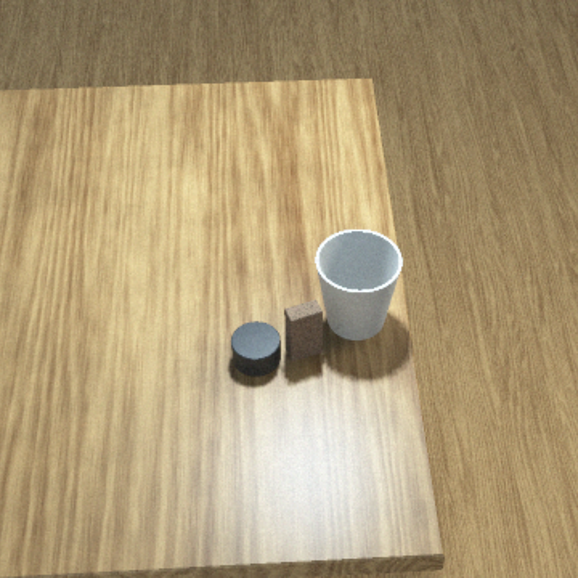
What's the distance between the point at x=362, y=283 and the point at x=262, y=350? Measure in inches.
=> about 5.8 inches
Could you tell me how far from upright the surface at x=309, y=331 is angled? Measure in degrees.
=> about 0 deg
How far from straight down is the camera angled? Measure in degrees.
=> about 42 deg
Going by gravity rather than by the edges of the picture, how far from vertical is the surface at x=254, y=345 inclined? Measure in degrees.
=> about 90 deg
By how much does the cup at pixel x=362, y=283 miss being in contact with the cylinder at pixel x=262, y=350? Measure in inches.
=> about 2.3 inches
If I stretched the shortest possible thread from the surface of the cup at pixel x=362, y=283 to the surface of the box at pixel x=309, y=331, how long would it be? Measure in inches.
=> about 0.5 inches
